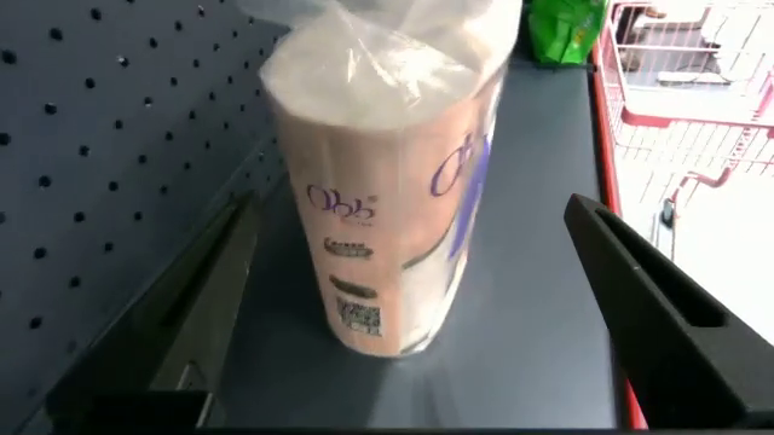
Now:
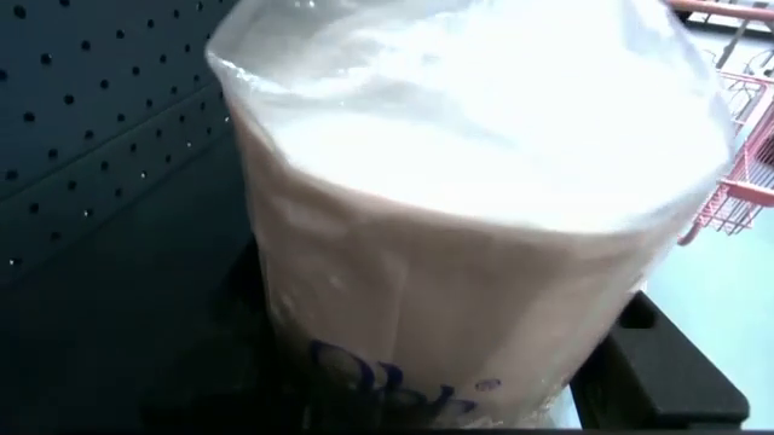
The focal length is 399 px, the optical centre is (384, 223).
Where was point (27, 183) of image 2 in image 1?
[112, 309]
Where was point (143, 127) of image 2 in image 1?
[200, 216]
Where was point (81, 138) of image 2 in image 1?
[150, 248]
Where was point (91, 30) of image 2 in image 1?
[141, 140]
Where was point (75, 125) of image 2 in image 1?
[142, 237]
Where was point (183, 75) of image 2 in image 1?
[226, 152]
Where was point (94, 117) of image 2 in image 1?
[158, 224]
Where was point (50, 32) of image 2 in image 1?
[106, 156]
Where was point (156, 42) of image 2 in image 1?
[198, 129]
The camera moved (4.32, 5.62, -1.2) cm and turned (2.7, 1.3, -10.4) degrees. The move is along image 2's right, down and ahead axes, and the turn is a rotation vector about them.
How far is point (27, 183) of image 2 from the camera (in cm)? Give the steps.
In image 1: (112, 309)
Lens distortion: small
Without the rotation = (112, 309) rotated by (-2.7, -1.3, 10.4) degrees = (83, 277)
Disparity in y = 277 - 183 = 94 px
Pixels from centre = 277 - 223 = 54 px
Depth = (focal length * move down - pixels from centre * move ahead) / disparity = (399 * 5.62 - 54 * (-1.2)) / 94 = (2242.38 - (-64.8)) / 94 = 2307.18 / 94 = 24.5 cm
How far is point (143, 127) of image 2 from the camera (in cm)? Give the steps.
In image 1: (200, 216)
Lens distortion: small
Without the rotation = (200, 216) rotated by (-2.7, -1.3, 10.4) degrees = (192, 200)
Disparity in y = 200 - 127 = 73 px
Pixels from centre = 200 - 223 = -23 px
Depth = (focal length * move down - pixels from centre * move ahead) / disparity = (399 * 5.62 - (-23) * (-1.2)) / 73 = (2242.38 - 27.6) / 73 = 2214.78 / 73 = 30.3 cm
